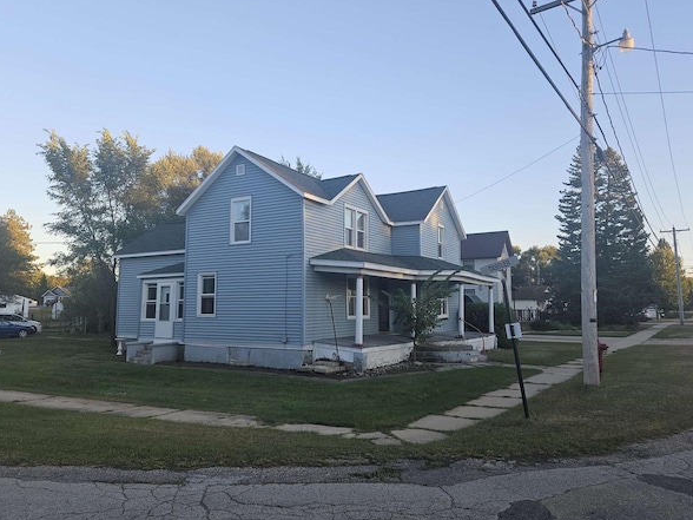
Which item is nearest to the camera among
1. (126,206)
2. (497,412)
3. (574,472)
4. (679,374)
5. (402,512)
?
(402,512)

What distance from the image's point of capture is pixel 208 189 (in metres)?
18.5

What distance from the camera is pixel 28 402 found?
35.8 ft

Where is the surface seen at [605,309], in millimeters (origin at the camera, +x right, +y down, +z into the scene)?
(21278, 4074, 42496)

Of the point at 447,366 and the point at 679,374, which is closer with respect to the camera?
the point at 679,374

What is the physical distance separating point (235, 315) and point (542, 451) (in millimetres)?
12452

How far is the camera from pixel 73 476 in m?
5.77

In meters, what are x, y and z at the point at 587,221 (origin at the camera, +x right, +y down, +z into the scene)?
(5.60, -0.90, 12.02)

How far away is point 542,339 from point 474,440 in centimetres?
2548

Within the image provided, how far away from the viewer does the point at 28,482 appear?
5.58m

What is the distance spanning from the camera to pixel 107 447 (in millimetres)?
6859

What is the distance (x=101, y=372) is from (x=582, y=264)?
13.5 m

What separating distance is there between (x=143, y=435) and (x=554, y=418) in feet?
21.1

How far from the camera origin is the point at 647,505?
4.73 m

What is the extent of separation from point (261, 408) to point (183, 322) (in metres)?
9.87

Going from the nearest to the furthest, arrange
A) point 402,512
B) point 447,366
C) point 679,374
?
point 402,512, point 679,374, point 447,366

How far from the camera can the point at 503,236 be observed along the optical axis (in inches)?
1643

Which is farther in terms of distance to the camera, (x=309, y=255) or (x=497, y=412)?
(x=309, y=255)

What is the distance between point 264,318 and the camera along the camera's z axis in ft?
54.6

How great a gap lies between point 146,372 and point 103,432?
7957 mm

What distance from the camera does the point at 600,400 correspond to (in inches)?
393

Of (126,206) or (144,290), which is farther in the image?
(126,206)

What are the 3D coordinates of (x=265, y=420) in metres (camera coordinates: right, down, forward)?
(-1.39, 2.77, 9.01)
